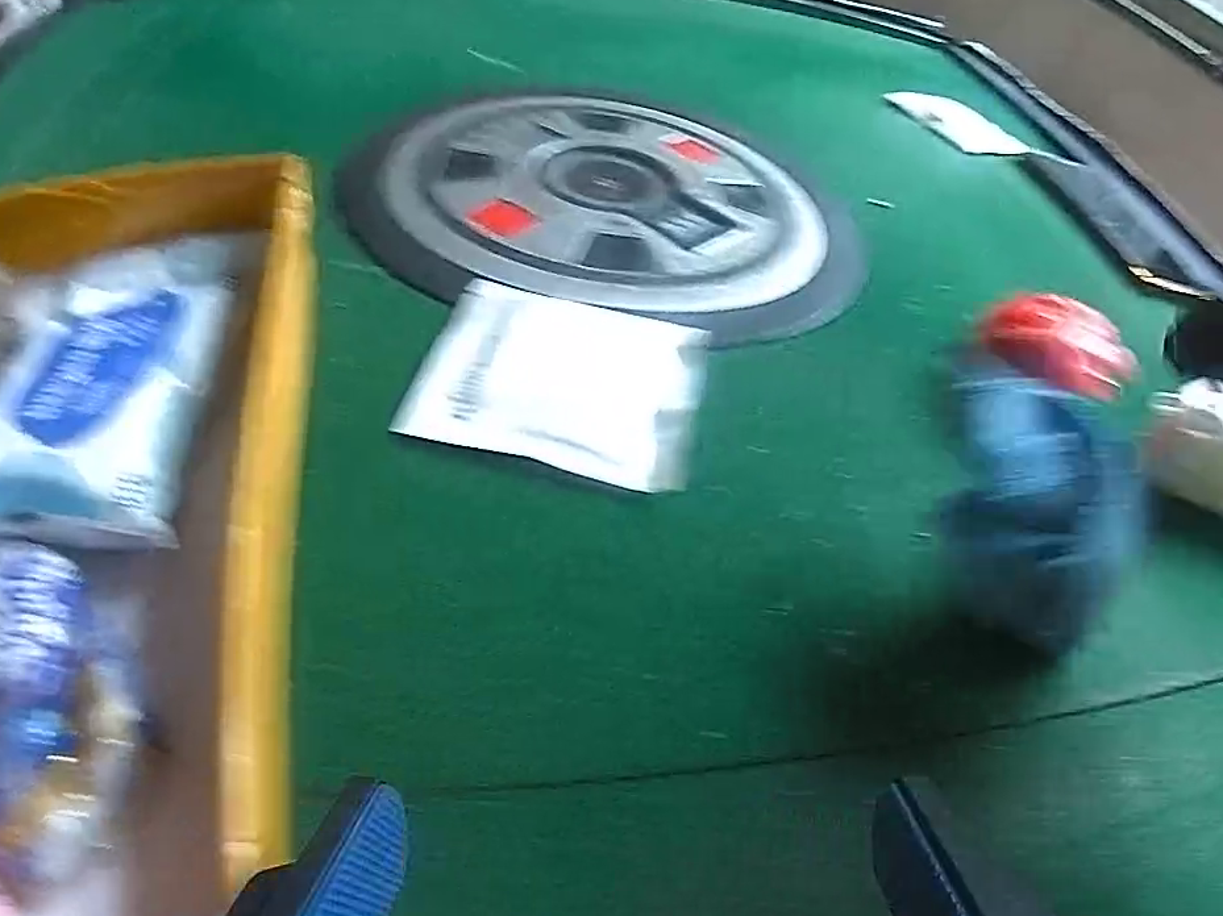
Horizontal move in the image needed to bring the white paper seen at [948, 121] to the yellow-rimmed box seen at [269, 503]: left.
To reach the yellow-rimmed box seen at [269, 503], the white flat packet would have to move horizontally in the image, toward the left.
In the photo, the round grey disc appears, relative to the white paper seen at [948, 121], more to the left.
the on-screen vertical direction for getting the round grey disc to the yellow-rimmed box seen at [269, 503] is down
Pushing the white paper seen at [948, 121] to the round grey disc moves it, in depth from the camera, closer
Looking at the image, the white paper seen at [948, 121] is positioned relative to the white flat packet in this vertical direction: up.
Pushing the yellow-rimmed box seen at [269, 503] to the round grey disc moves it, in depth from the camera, farther
